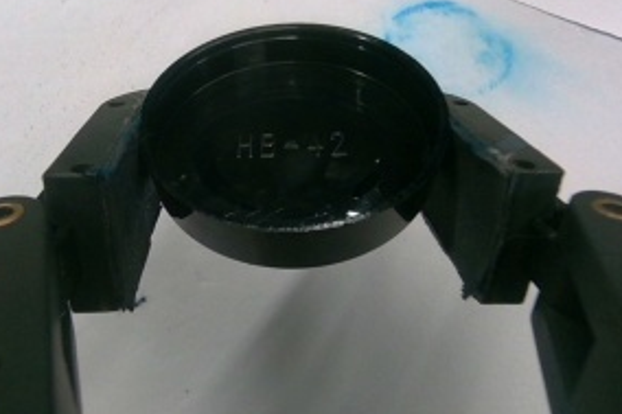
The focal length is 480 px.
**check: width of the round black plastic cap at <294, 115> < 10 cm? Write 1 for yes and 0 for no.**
1

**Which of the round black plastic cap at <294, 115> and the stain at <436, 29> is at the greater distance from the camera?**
The stain

